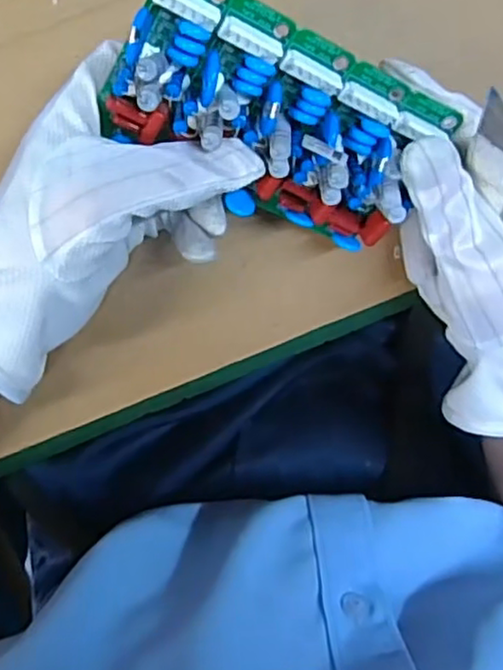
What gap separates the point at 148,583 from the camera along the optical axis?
0.992 ft

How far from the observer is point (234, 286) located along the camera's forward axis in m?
0.320

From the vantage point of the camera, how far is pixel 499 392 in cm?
29.3

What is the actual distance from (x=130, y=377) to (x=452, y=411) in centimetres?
15.2

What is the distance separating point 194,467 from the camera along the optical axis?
41.9cm

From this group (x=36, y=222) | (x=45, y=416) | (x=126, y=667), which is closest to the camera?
(x=36, y=222)

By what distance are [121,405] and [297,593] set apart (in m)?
0.114

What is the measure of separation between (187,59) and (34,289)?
0.098m

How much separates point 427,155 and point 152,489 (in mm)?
263

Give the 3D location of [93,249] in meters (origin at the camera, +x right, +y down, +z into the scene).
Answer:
(-0.056, -0.031, 0.228)

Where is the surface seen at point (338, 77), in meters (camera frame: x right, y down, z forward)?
(0.032, -0.096, 0.236)

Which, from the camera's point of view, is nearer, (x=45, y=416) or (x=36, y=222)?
(x=36, y=222)

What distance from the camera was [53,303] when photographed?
23.6cm

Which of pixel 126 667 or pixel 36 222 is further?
pixel 126 667

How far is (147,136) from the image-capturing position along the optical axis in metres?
0.242

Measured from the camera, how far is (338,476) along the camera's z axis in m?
0.426

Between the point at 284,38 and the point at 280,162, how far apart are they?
4.5 cm

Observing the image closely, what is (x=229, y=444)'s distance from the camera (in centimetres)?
42.1

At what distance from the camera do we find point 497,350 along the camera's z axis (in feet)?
0.917

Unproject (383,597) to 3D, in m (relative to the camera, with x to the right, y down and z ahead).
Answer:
(0.055, 0.109, 0.309)

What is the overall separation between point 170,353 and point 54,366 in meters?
0.056

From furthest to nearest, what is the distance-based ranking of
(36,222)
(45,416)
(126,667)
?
1. (45,416)
2. (126,667)
3. (36,222)

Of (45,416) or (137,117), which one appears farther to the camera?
(45,416)
